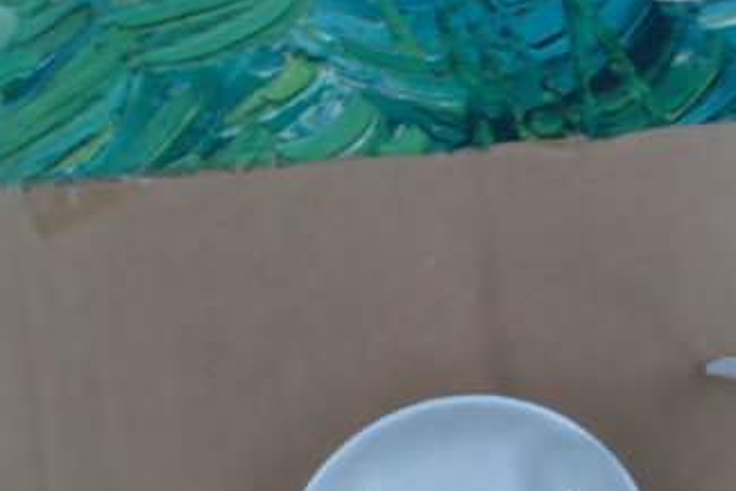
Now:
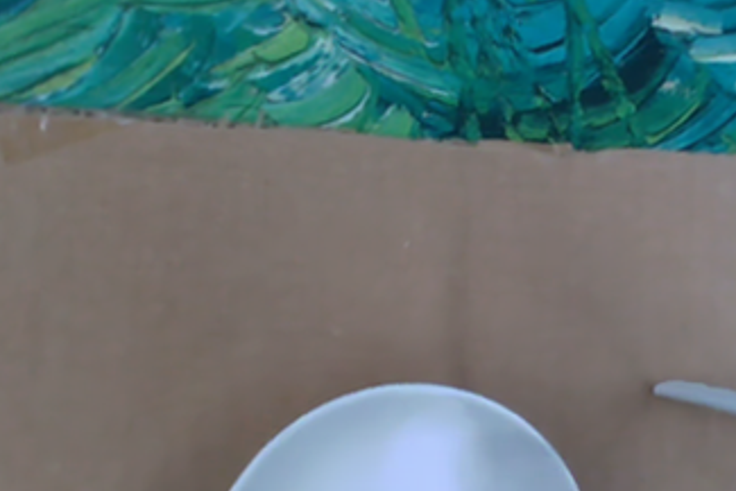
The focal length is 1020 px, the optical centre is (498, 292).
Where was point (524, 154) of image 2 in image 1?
[537, 153]
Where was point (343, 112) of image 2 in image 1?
[354, 138]
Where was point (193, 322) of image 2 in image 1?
[237, 363]
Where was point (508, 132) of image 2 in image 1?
[521, 132]
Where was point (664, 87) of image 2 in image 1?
[677, 60]
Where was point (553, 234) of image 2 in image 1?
[579, 227]
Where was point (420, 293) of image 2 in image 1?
[452, 305]
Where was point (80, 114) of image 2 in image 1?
[105, 181]
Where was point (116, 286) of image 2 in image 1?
[160, 339]
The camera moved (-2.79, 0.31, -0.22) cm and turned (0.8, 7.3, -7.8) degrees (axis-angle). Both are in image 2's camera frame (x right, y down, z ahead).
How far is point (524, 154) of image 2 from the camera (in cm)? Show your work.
In image 1: (537, 153)
Lens distortion: small
With the camera's turn undone = (537, 153) rotated by (-0.8, -7.3, 7.8) degrees = (425, 165)
Parallax in x = 425 - 524 = -99 px
Pixels from centre = 425 - 498 = -73 px
Depth = (focal length * move right - pixels from centre * move ahead) / parallax = (1020 * (-2.79) - (-73) * (-0.22)) / (-99) = (-2845.8 - 16.06) / (-99) = -2861.86 / (-99) = 28.9 cm
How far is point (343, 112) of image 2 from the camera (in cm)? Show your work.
In image 1: (354, 138)
Lens distortion: small
With the camera's turn undone = (354, 138) rotated by (-0.8, -7.3, 7.8) degrees = (241, 121)
Parallax in x = 241 - 343 = -102 px
Pixels from centre = 241 - 498 = -257 px
Depth = (focal length * move right - pixels from centre * move ahead) / parallax = (1020 * (-2.79) - (-257) * (-0.22)) / (-102) = (-2845.8 - 56.54) / (-102) = -2902.34 / (-102) = 28.5 cm
